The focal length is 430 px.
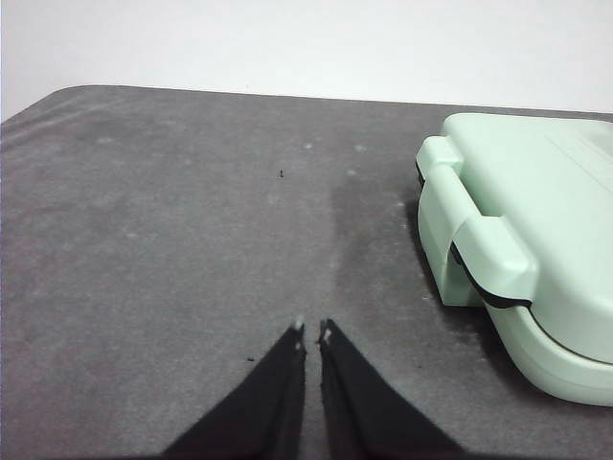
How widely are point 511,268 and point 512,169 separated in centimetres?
9.8

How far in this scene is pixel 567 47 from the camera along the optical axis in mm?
664

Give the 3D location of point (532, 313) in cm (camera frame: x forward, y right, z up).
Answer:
(22.1, 11.0, -4.2)

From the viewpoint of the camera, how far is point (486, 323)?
29.4 centimetres

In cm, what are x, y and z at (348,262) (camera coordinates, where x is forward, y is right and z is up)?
(34.3, 2.7, -2.5)

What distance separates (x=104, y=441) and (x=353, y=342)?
5.72 inches

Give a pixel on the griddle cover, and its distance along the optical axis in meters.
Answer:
(536,240), 0.228 meters

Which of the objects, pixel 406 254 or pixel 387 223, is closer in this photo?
pixel 406 254

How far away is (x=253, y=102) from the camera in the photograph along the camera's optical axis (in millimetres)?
661

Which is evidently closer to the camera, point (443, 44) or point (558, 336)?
point (558, 336)

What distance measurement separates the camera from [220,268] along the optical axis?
1.073 ft

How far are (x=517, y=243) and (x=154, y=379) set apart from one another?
212 millimetres

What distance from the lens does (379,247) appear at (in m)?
0.361

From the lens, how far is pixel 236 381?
0.809 feet

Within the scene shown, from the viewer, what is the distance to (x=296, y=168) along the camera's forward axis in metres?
0.476

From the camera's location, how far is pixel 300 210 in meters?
0.404

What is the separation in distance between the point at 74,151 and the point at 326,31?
38.6 cm

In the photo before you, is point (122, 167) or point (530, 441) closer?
point (530, 441)
